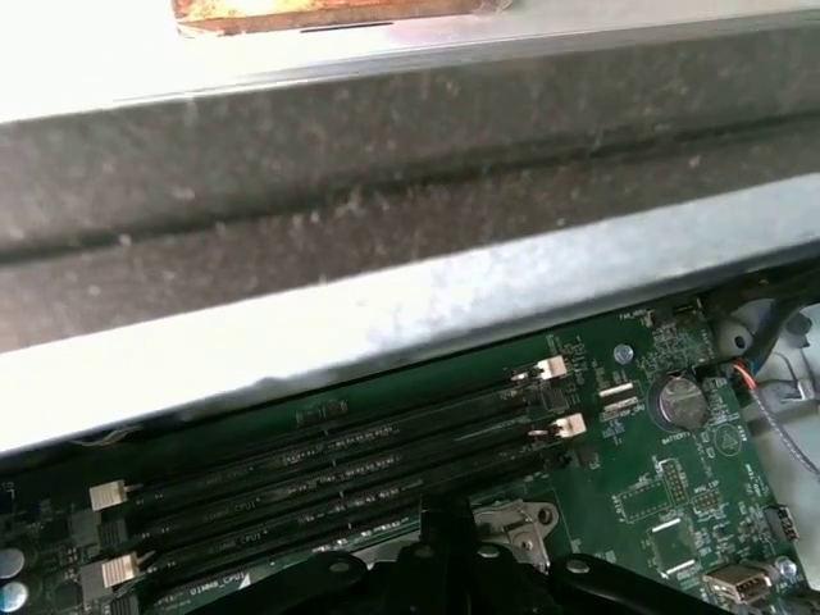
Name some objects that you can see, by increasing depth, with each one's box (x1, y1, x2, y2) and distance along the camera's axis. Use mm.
- gray metal bar: [0, 19, 820, 264]; 28 mm
- gray metal bar: [0, 174, 820, 452]; 30 mm
- black RAM slot: [137, 451, 551, 605]; 150 mm
- black RAM slot: [140, 410, 548, 552]; 163 mm
- black RAM slot: [147, 443, 547, 587]; 166 mm
- black RAM slot: [132, 390, 527, 514]; 174 mm
- black cable: [750, 387, 820, 482]; 186 mm
- green motherboard: [0, 301, 803, 615]; 193 mm
- black cable: [743, 296, 808, 373]; 232 mm

